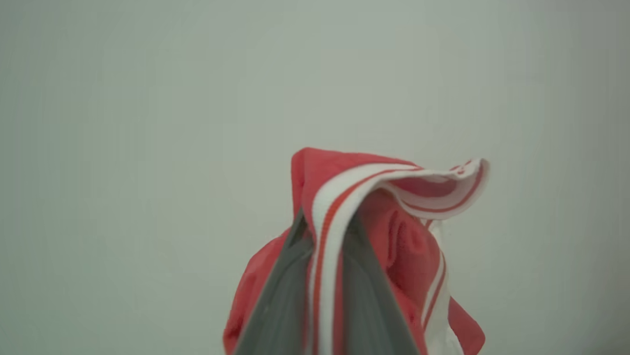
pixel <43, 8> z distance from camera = 0.348 m
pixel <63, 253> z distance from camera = 0.321 m
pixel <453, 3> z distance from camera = 0.452 m
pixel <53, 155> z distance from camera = 0.319 m
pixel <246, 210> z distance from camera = 0.370 m
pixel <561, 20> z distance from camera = 0.484 m
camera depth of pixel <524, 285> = 0.479 m
